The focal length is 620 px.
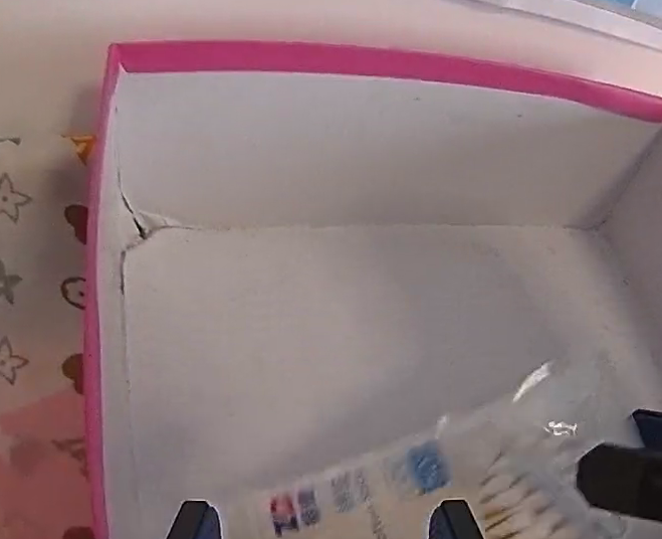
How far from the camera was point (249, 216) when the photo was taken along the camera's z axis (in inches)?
11.78

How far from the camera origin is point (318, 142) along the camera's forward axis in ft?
0.90

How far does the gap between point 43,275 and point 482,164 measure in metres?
0.22

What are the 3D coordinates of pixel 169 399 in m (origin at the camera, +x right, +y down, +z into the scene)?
(-0.065, 0.051, 0.236)

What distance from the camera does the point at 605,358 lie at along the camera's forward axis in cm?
30.2

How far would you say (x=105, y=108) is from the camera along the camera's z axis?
192mm

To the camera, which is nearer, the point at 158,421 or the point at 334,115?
the point at 158,421

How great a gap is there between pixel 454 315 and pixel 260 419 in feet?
0.37

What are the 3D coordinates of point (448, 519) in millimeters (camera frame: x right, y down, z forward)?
(21, 44, 103)

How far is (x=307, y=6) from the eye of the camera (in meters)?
0.26

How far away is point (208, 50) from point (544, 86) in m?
0.15

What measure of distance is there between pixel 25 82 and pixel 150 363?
0.14 meters

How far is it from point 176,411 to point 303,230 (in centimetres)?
12.0

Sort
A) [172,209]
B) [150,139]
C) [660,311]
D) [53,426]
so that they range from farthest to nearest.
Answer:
[660,311]
[172,209]
[150,139]
[53,426]

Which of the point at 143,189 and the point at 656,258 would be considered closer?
the point at 143,189

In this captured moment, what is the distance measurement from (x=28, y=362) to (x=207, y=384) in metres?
0.08

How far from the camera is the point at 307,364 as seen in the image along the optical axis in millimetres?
261

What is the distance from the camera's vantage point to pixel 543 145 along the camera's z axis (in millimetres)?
305

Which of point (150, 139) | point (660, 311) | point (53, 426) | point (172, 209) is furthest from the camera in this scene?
point (660, 311)

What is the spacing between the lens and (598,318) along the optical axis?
32.1cm

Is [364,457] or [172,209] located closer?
[364,457]

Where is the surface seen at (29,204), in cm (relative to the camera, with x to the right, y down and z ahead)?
(-13.8, -3.3, 26.0)

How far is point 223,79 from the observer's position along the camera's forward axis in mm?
238
